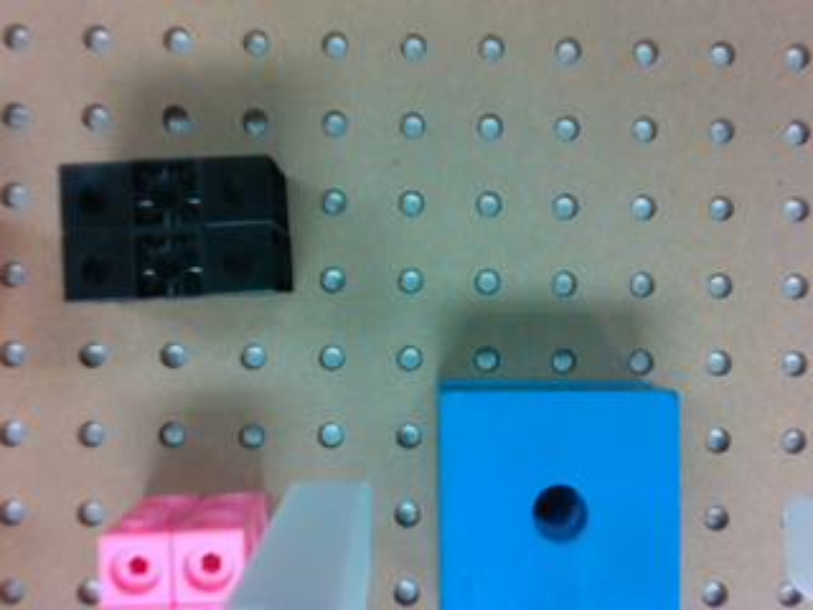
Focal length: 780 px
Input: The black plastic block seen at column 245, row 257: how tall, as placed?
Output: I'd say 3.9cm.
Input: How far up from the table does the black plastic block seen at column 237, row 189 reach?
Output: It stands 3.8cm high.
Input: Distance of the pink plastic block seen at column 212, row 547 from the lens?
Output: That's 20.7cm.
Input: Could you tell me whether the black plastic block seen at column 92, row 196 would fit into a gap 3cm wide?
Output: yes
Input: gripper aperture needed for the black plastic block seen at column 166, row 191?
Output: About 1.7cm across.
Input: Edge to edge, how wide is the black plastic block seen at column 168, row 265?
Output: I'd put it at 1.7cm.
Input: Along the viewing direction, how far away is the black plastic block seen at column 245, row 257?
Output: About 20.8cm from the camera.
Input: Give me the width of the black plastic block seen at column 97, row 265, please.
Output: Roughly 1.8cm.
